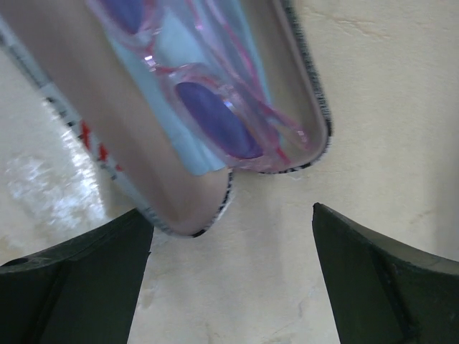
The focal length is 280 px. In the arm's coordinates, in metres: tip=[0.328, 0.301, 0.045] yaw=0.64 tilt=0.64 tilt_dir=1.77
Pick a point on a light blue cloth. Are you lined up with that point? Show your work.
Light blue cloth: at (177, 48)
Where the gripper would land if it went straight down: (217, 189)
Gap right in the image ~ -0.024 m
Gap up in the image ~ 0.079 m
Image right, in the arm's axes = (cos(yaw), sin(yaw)) = (cos(0.64), sin(0.64)) = (0.802, 0.597)
Image up, in the arm's axes = (-sin(yaw), cos(yaw)) = (-0.597, 0.802)
Move = gap right * image right + gap up * image up = -0.024 * (0.802, 0.597) + 0.079 * (-0.597, 0.802) = (-0.066, 0.049) m
New position = tip + move = (0.328, 0.301) + (-0.066, 0.049) = (0.262, 0.350) m
Length of the move = sqrt((-0.066)**2 + 0.049**2) = 0.082 m
Lined up (within 0.02 m)? 0.082 >= 0.02, so no
